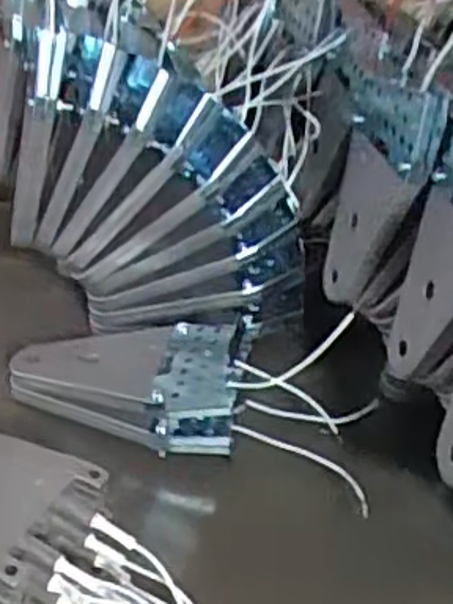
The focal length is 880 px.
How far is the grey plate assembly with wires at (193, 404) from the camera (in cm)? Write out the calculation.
Edges: (9, 383), (364, 490)
Actual size: about 20.3 cm
Size in the image = sqrt((364 - 9)^2 + (490 - 383)^2) = 371 px
Distance from the camera = focal length * actual size / size in the image = 880 * 20.3 / 371 = 48.2 cm
